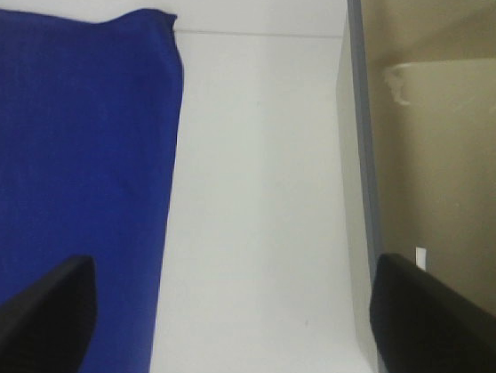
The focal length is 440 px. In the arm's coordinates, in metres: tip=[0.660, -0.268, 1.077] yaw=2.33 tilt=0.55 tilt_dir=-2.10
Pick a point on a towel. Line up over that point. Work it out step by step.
Towel: at (56, 170)
Going straight down, the gripper lands at: (280, 256)
Gap right in the picture: about -0.248 m
Gap up in the picture: about 0.095 m
Picture right, in the arm's axes = (cos(yaw), sin(yaw)) = (cos(2.33), sin(2.33)) = (-0.688, 0.725)
Picture up, in the arm's axes = (-sin(yaw), cos(yaw)) = (-0.725, -0.688)
Move = gap right * picture right + gap up * picture up = -0.248 * (-0.688, 0.725) + 0.095 * (-0.725, -0.688) = (0.102, -0.245) m
Target = tip + move = (0.660, -0.268) + (0.102, -0.245) = (0.762, -0.513) m
Length of the move = sqrt(0.102^2 + (-0.245)^2) = 0.265 m
Already lined up (within 0.02 m)? 0.265 >= 0.02, so no
